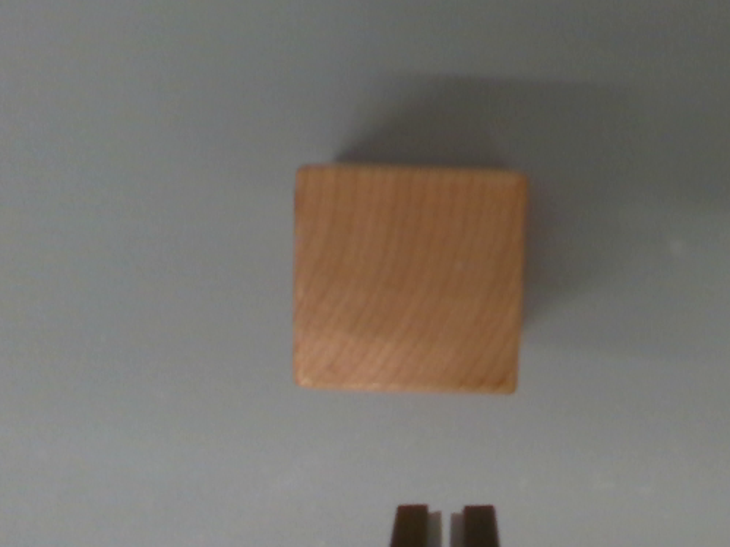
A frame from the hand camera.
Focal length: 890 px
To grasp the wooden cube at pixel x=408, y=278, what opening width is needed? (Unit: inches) Around 1.7 inches, I'd say.
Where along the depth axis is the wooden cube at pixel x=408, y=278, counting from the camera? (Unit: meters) Looks like 0.170 meters.
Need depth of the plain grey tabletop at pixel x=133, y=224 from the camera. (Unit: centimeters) Its depth is about 21.2 centimeters.
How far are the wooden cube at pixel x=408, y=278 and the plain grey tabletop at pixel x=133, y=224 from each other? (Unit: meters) Looks like 0.080 meters.
